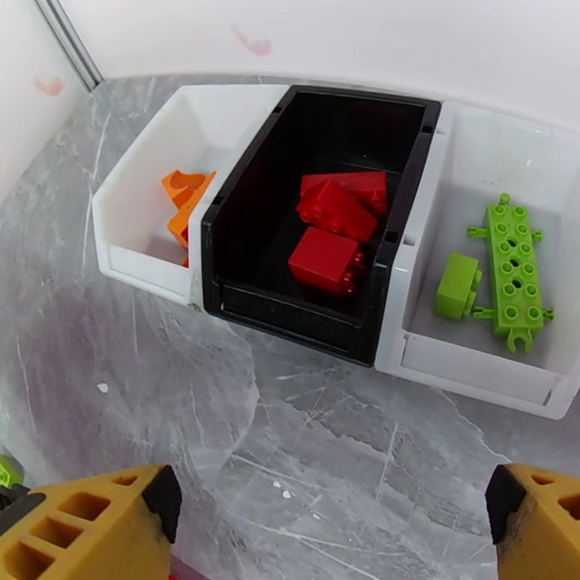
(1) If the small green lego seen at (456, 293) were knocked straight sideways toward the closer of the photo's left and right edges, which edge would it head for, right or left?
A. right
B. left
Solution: A
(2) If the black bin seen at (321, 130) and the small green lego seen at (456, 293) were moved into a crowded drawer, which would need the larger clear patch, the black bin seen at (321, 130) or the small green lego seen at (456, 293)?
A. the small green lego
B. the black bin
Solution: B
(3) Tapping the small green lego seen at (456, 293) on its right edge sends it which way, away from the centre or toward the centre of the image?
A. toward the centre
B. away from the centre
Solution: A
